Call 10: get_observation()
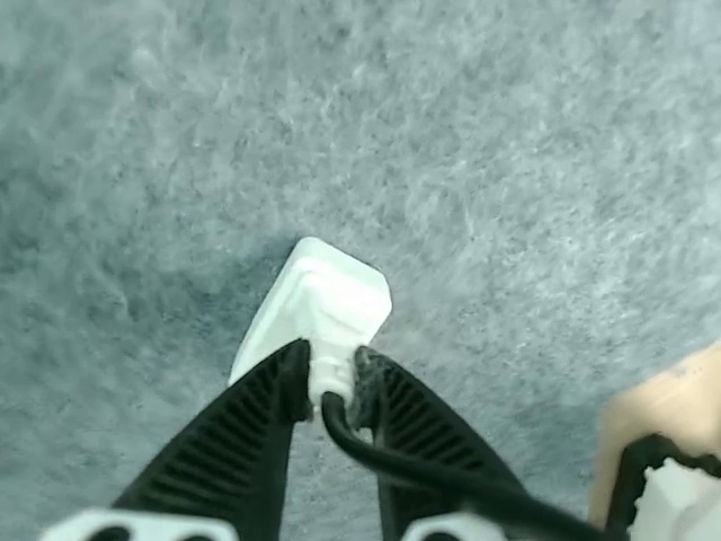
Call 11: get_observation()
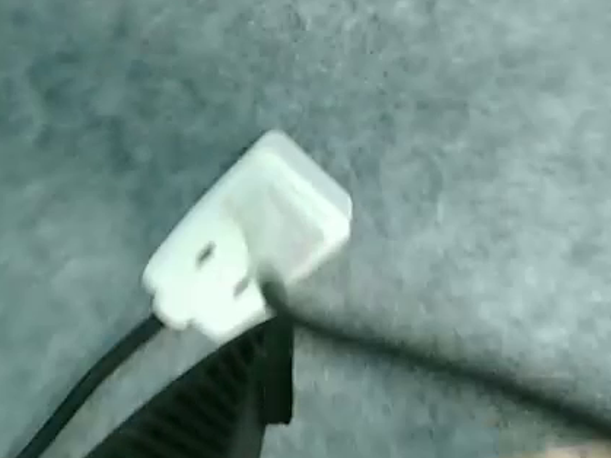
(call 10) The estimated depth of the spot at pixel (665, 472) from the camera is 15.2 cm.
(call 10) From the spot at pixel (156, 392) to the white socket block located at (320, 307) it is 4.7 cm.
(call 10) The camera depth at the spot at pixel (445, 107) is 10.6 cm.
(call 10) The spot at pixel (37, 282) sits 10.4 cm from the camera.
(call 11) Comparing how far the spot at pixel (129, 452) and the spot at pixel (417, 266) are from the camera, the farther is the spot at pixel (417, 266).
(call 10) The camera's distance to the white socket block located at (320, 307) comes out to 11.4 cm.
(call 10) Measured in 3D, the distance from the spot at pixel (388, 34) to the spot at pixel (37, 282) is 8.6 cm.
